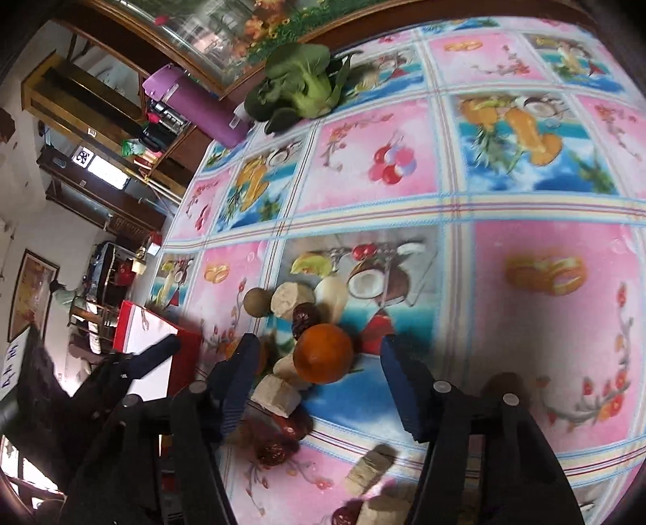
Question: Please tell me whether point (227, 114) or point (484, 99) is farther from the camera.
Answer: Point (227, 114).

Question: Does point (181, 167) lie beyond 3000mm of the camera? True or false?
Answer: False.

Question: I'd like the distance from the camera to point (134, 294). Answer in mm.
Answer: 2948mm.

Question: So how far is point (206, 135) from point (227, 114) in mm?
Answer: 1056mm.

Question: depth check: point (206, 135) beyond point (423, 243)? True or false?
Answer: True.

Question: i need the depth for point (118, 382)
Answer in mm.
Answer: 127mm.

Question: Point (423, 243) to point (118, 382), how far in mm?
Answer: 234mm.

